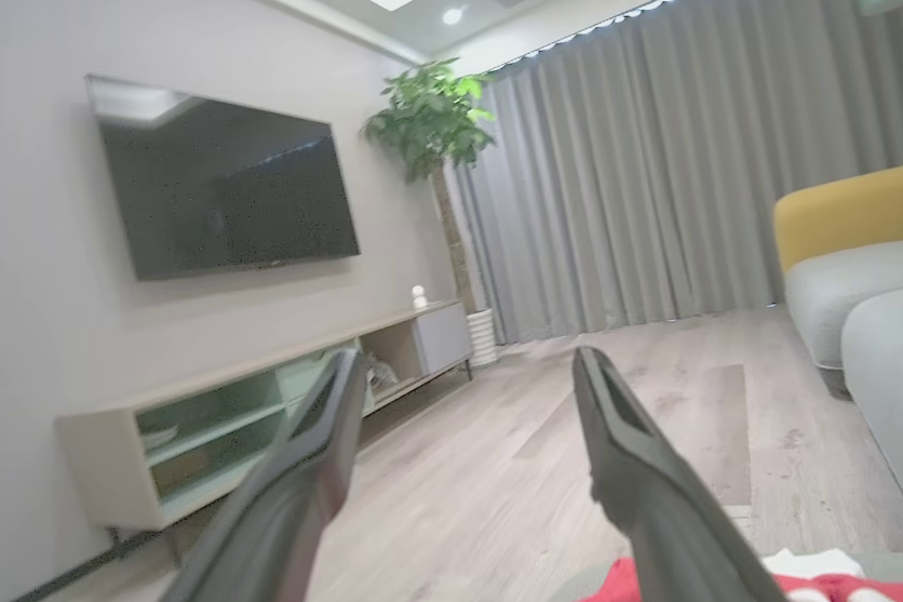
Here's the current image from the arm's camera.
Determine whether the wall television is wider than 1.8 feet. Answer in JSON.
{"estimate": true}
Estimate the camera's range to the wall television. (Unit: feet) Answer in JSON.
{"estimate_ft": 7.2}
